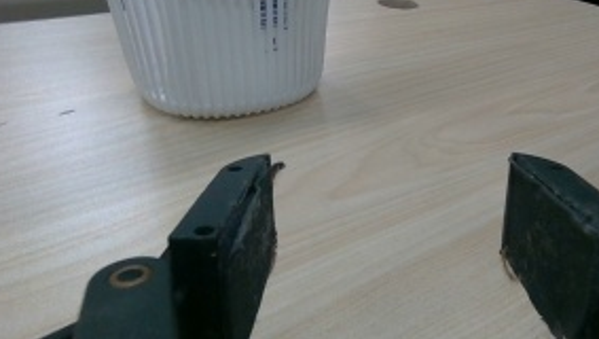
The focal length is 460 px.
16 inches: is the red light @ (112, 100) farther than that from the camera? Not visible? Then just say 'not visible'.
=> not visible
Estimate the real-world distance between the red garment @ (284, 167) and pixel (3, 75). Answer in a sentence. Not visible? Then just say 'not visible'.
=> not visible
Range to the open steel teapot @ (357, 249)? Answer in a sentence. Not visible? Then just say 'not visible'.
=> not visible
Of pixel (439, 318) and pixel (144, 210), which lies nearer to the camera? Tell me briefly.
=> Should be pixel (439, 318).
